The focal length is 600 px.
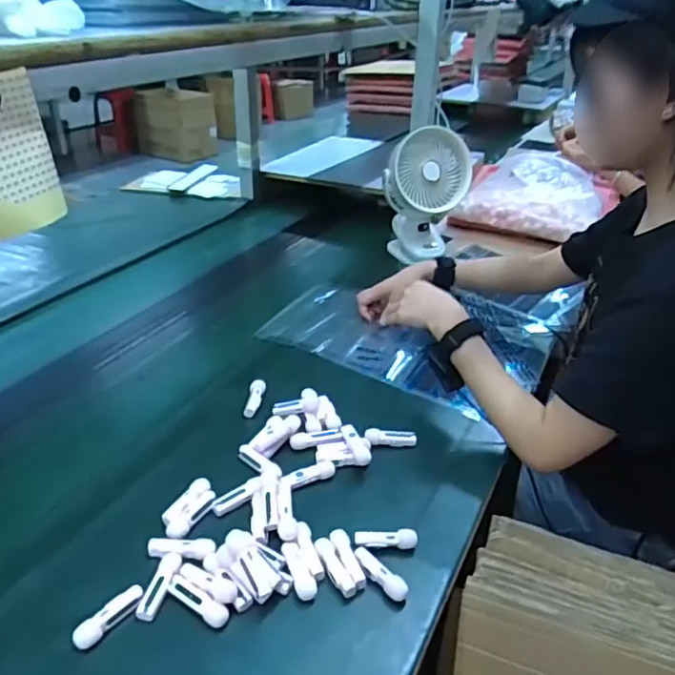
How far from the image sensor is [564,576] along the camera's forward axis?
0.658 m

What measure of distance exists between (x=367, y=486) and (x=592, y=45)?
1.867 ft

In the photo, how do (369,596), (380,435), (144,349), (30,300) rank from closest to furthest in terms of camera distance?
(369,596) → (380,435) → (144,349) → (30,300)

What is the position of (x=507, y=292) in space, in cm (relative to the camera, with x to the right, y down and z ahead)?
(30.7, -8.2, 108.8)

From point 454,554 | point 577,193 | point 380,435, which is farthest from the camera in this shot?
point 577,193

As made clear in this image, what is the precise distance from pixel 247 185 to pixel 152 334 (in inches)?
25.94

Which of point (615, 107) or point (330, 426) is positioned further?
point (330, 426)

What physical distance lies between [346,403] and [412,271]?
0.939ft

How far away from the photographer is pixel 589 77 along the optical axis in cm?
67.4

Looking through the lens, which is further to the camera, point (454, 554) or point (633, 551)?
point (633, 551)

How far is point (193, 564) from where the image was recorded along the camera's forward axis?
58.3cm

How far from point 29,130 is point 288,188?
1.065 meters

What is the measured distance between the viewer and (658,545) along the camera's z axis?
780 mm

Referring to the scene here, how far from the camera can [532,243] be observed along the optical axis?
1315 millimetres

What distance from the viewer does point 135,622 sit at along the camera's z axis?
1.769 ft

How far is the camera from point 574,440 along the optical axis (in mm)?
649

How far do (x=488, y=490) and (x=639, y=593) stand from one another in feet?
0.603

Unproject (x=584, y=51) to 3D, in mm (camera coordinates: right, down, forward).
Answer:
(280, -323, 683)

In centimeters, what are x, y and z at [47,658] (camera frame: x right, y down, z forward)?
(-24.5, 27.1, 51.0)

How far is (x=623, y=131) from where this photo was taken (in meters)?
0.655

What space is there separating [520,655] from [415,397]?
339 millimetres

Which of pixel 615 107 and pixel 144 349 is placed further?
pixel 144 349

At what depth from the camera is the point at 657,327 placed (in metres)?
0.639
